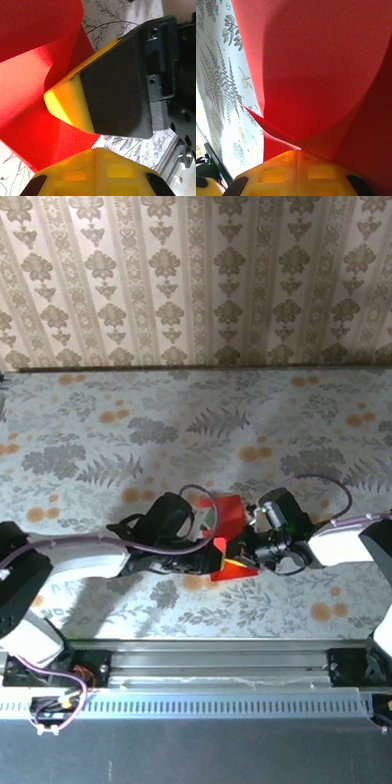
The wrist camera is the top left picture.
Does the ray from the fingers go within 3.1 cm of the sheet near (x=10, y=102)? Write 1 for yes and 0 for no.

0

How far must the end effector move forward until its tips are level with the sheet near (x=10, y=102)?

0.016 m

